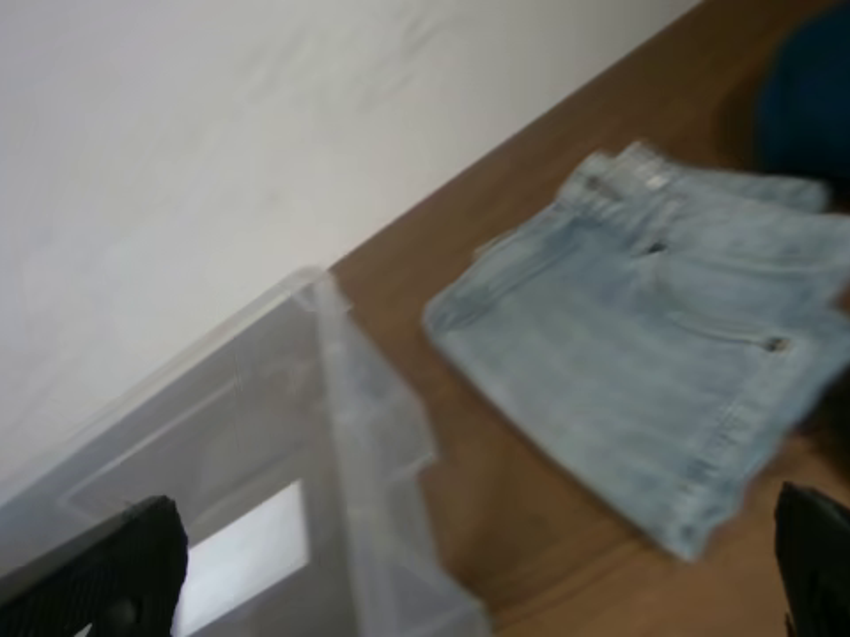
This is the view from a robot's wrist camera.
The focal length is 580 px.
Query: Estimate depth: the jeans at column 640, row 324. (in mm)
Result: 349 millimeters.
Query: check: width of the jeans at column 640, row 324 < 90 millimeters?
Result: No.
